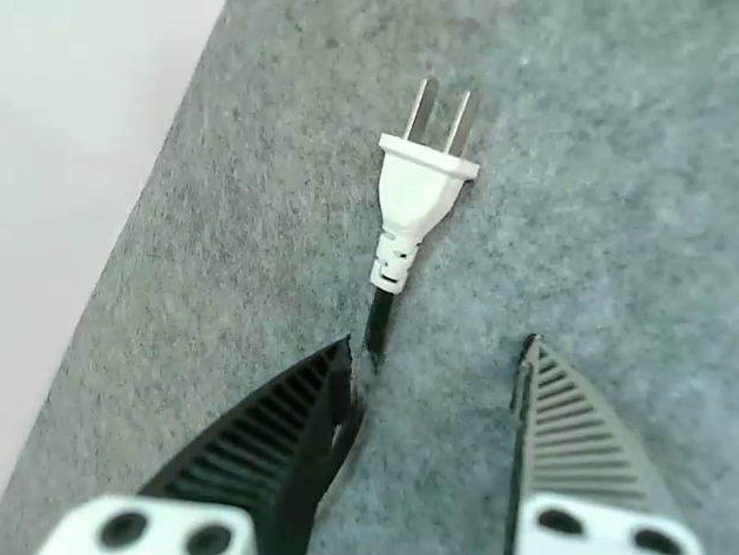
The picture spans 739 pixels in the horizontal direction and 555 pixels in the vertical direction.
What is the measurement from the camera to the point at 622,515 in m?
0.07

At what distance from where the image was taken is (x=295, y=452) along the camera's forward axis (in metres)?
0.10

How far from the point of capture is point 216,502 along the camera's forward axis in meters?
0.08

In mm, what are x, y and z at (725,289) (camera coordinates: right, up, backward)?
(65, -2, -98)

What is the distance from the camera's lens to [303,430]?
100mm

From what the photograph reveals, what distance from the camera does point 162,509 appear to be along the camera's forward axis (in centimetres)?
7.5

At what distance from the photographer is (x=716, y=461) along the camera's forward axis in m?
0.10

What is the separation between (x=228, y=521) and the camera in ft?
0.24

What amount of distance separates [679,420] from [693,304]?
2.2 centimetres

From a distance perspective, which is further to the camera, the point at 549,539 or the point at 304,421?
the point at 304,421

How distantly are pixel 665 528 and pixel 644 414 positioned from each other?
1.38 inches

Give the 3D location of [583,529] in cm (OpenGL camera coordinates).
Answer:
(3.0, -3.5, -7.4)

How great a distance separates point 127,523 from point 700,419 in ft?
0.32

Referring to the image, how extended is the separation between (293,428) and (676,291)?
3.07 inches

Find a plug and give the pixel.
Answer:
(414, 196)

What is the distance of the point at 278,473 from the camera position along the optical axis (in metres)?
0.09

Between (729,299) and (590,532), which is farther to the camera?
(729,299)
